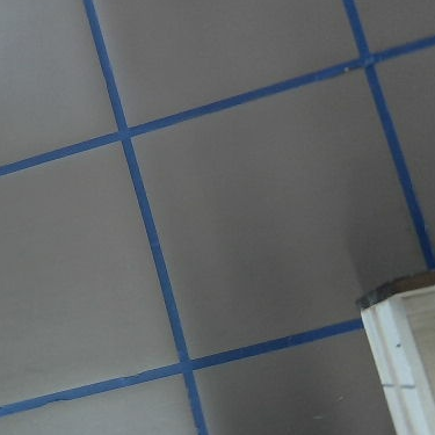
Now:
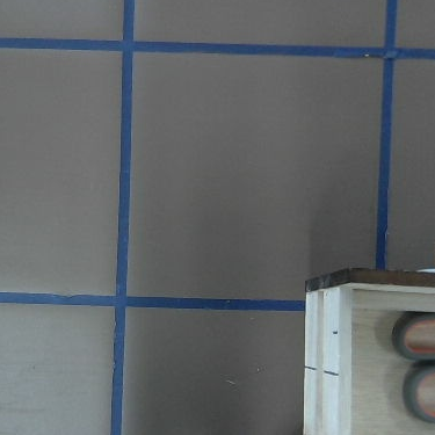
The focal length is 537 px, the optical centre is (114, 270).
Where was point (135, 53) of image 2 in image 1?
[132, 139]
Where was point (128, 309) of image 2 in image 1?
[195, 372]
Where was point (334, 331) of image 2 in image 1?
[397, 344]
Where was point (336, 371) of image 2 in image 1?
[412, 383]
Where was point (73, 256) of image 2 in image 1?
[129, 336]
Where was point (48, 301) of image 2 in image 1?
[117, 385]
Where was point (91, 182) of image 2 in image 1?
[126, 264]
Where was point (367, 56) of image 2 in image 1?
[347, 70]
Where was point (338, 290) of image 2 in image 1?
[387, 304]
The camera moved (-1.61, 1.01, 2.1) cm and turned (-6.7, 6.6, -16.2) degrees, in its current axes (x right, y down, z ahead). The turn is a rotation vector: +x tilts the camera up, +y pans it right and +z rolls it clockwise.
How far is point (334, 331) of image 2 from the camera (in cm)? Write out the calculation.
Match in image 1: (397, 344)
Lens distortion: small
Without the rotation = (397, 344) rotated by (6.7, -6.6, 16.2) degrees = (298, 342)
Parallax in x = 298 − 334 = -36 px
Pixels from centre = 298 − 114 = 184 px
Depth = (focal length × move right − pixels from centre × move ahead) ÷ parallax = (537 × (-1.61) − 184 × 2.1) ÷ (-36) = (-864.57 − 386.4) ÷ (-36) = -1250.97 ÷ (-36) = 34.7 cm
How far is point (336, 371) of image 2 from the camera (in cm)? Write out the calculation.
Match in image 1: (412, 383)
Lens distortion: small
Without the rotation = (412, 383) rotated by (6.7, -6.6, 16.2) degrees = (299, 379)
Parallax in x = 299 − 336 = -37 px
Pixels from centre = 299 − 114 = 185 px
Depth = (focal length × move right − pixels from centre × move ahead) ÷ parallax = (537 × (-1.61) − 185 × 2.1) ÷ (-37) = (-864.57 − 388.5) ÷ (-37) = -1253.07 ÷ (-37) = 33.9 cm
